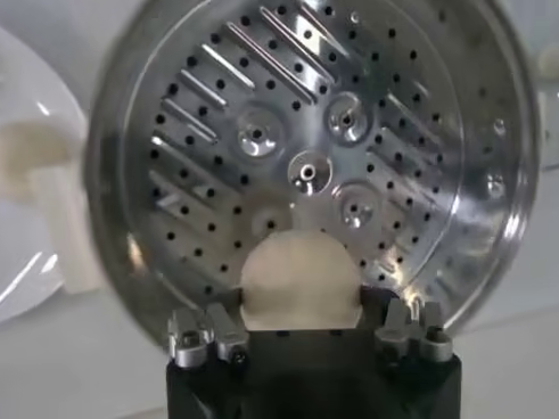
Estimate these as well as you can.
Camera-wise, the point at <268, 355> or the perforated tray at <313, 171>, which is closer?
point at <268, 355>

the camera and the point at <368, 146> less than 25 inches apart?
Yes

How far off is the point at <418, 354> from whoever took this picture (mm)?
149

